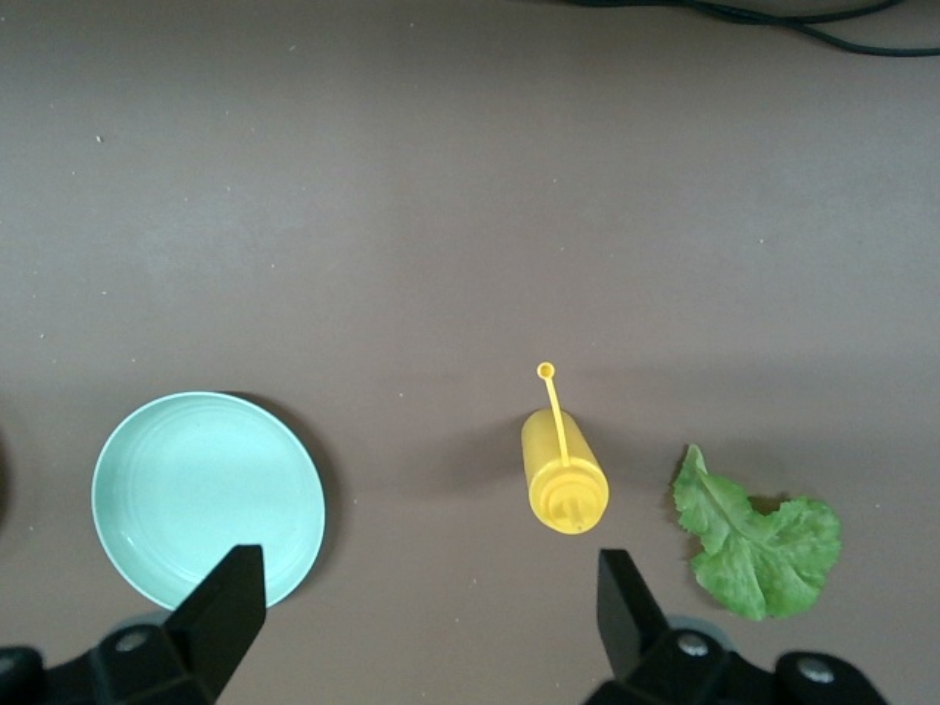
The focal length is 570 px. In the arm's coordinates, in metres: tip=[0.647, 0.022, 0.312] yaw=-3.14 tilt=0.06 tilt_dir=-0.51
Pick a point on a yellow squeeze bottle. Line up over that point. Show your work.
Yellow squeeze bottle: pixel (569, 492)
Going straight down, the gripper lands at: (475, 393)
Gap right in the image ~ 0.059 m
Gap up in the image ~ -0.035 m
Image right, in the arm's axes = (cos(yaw), sin(yaw)) = (cos(-3.14), sin(-3.14)) = (-1.000, -0.002)
Image up, in the arm's axes = (-sin(yaw), cos(yaw)) = (0.002, -1.000)
Move = gap right * image right + gap up * image up = 0.059 * (-1.000, -0.002) + (-0.035) * (0.002, -1.000) = (-0.059, 0.035) m
New position = tip + move = (0.647, 0.022) + (-0.059, 0.035) = (0.588, 0.057) m
Length of the move = sqrt((-0.059)**2 + 0.035**2) = 0.069 m
Lined up before moving (within 0.02 m)? 0.069 >= 0.02, so no
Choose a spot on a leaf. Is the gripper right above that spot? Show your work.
Leaf: pixel (765, 564)
Going straight down, the gripper lands at: (475, 393)
Gap right in the image ~ 0.243 m
Gap up in the image ~ -0.146 m
Image right, in the arm's axes = (cos(yaw), sin(yaw)) = (cos(-3.14), sin(-3.14)) = (-1.000, -0.002)
Image up, in the arm's axes = (-sin(yaw), cos(yaw)) = (0.002, -1.000)
Move = gap right * image right + gap up * image up = 0.243 * (-1.000, -0.002) + (-0.146) * (0.002, -1.000) = (-0.243, 0.146) m
New position = tip + move = (0.647, 0.022) + (-0.243, 0.146) = (0.404, 0.168) m
Length of the move = sqrt((-0.243)**2 + 0.146**2) = 0.283 m
Lined up (within 0.02 m)? 0.283 >= 0.02, so no
